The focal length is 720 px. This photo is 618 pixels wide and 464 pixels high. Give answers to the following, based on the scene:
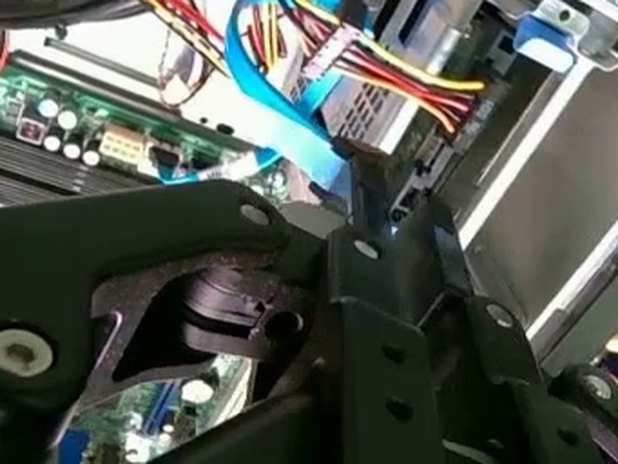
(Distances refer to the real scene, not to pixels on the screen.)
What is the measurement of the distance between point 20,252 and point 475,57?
162 mm

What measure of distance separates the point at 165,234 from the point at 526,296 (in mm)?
225

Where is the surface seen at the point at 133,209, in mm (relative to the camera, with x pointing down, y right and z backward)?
(-3, -24, -99)

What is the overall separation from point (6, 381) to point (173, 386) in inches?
15.45

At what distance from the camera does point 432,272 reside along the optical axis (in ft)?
0.439

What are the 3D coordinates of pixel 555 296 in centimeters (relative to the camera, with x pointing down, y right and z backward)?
(2.3, 8.6, -24.7)

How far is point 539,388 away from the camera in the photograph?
10.0 cm

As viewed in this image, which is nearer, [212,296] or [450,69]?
[212,296]

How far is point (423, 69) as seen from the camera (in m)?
0.214

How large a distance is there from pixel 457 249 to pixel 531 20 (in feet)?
0.299

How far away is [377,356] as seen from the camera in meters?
0.090

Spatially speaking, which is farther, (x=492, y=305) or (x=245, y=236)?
(x=492, y=305)

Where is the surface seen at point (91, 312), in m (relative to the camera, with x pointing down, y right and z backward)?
(0.009, -0.025, -0.083)

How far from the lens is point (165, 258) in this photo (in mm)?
93

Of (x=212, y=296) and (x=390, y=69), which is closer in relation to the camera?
(x=212, y=296)

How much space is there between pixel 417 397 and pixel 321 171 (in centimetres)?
8.5

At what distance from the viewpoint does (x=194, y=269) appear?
0.099m

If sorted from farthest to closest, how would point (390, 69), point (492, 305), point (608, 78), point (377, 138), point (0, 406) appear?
point (608, 78)
point (377, 138)
point (390, 69)
point (492, 305)
point (0, 406)

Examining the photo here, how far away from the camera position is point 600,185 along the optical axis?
0.272m

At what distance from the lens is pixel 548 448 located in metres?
0.088

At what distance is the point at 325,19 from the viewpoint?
185 mm

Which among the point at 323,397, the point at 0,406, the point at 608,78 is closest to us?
the point at 0,406

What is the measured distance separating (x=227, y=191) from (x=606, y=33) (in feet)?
0.483
